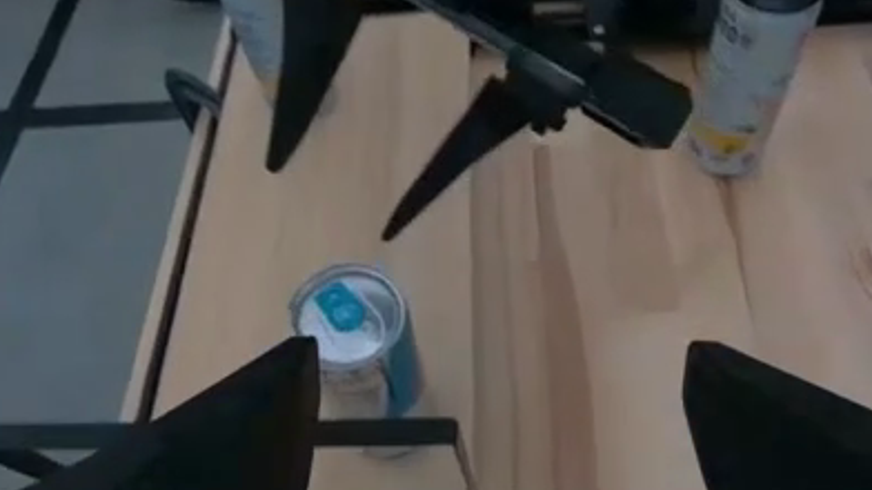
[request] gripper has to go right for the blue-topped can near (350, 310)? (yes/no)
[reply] No
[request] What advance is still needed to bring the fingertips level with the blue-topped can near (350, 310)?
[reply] 0.185 m forward.
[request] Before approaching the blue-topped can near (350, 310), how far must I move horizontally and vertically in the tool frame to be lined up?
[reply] 0.056 m left, 0.073 m down.
